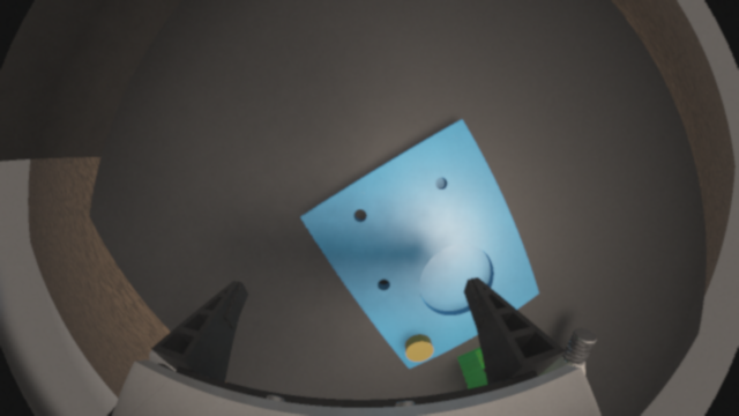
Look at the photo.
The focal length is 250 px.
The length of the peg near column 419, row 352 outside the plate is 0.9 cm.
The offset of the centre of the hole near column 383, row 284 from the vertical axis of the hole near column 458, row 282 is 5.0 cm.
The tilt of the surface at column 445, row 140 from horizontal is 0°.
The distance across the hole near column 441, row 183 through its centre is 0.8 cm.
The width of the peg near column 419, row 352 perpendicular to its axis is 2.0 cm.
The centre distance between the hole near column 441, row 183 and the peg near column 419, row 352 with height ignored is 11.6 cm.
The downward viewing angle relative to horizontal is 82°.
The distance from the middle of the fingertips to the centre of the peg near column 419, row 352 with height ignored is 8.0 cm.
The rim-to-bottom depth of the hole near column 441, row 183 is 0.6 cm.
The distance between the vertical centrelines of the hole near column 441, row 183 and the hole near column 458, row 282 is 6.6 cm.
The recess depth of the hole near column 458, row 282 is 0.7 cm.
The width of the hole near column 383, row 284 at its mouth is 0.8 cm.
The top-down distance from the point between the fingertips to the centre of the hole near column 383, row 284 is 2.4 cm.
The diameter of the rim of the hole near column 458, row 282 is 5.3 cm.
